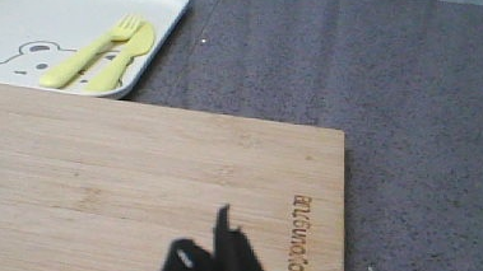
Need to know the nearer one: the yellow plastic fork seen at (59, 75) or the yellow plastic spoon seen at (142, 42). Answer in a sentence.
The yellow plastic fork is nearer the lens.
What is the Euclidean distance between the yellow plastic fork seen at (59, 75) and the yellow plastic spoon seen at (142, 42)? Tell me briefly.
approx 10.3 cm
